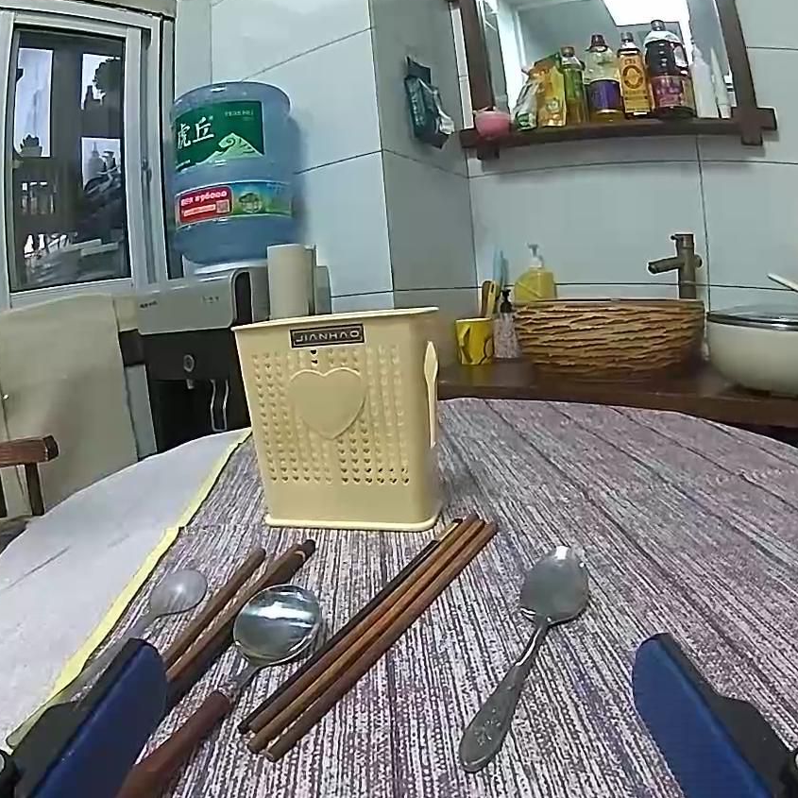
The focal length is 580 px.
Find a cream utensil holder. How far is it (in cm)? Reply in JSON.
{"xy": [343, 432], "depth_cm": 40.5}
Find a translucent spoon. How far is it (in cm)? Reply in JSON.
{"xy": [173, 598], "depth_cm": 31.8}
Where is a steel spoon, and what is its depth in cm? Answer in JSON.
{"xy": [527, 650], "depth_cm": 26.1}
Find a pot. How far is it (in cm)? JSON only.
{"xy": [787, 348], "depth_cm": 71.4}
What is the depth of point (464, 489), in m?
0.49
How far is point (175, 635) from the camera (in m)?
0.30
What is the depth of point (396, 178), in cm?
109.6
